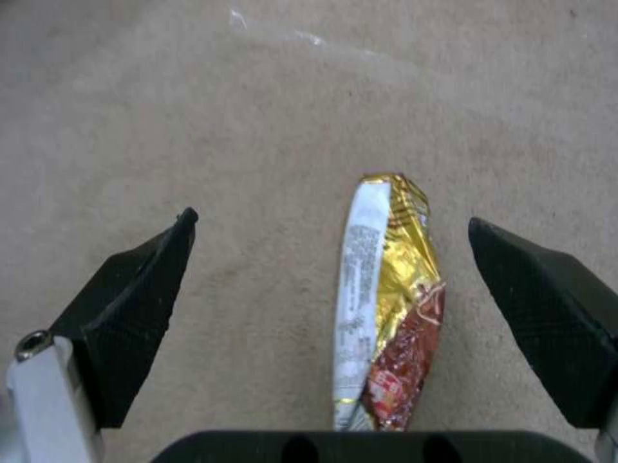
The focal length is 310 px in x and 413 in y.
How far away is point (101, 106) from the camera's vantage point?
0.30 meters

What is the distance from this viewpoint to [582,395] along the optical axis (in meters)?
0.07

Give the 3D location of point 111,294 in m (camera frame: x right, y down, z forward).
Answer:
(-0.050, 0.011, 0.078)

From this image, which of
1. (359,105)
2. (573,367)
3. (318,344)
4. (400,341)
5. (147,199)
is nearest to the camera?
(573,367)

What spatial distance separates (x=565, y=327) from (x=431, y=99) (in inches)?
10.33

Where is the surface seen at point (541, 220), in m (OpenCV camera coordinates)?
(0.171, -0.008, 0.235)

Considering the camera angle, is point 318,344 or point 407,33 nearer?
point 318,344

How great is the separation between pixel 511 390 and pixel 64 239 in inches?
12.03

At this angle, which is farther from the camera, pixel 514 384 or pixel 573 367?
pixel 514 384

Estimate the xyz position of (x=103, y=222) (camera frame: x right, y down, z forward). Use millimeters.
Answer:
(-157, -7, 237)

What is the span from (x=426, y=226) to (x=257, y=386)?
0.13m

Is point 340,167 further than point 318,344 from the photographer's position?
Yes

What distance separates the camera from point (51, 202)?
24.6 centimetres

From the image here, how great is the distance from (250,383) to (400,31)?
0.34 metres

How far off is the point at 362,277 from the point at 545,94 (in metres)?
0.27

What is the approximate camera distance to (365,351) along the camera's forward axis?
156mm

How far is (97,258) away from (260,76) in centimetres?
19.7

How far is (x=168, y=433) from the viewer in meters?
0.17

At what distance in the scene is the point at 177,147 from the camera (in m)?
0.28

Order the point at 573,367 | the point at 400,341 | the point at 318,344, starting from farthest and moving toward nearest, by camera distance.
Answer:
the point at 318,344
the point at 400,341
the point at 573,367

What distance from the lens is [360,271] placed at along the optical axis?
0.584ft

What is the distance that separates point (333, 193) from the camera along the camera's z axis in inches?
9.77

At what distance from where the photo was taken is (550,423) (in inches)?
6.77
